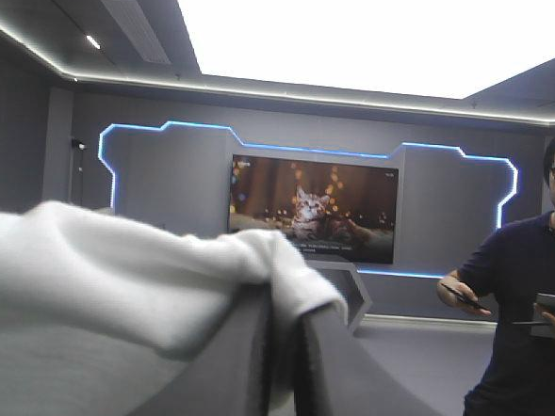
Between pixel (249, 402) and pixel (314, 318), the more distant from the lens is pixel (314, 318).
From the viewpoint of this photo, pixel (254, 370) is 0.08m away.
The scene depth at pixel (300, 216) is 2.42m.
The range from the camera to pixel (473, 208) is 2.53m.
The Euclidean distance from pixel (314, 318) to pixel (254, 370) measures 0.02m.
